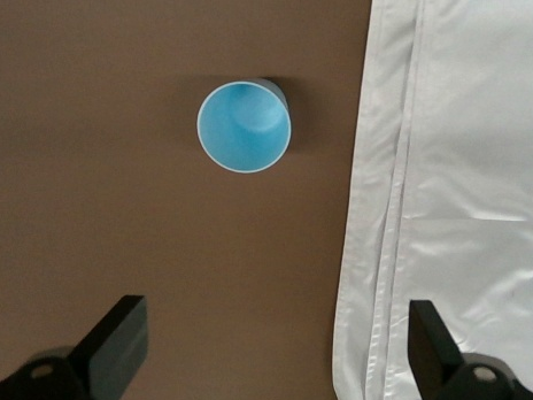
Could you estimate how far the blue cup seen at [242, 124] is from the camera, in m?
0.441

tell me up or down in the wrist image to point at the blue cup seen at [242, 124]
up

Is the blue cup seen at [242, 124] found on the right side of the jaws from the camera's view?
No

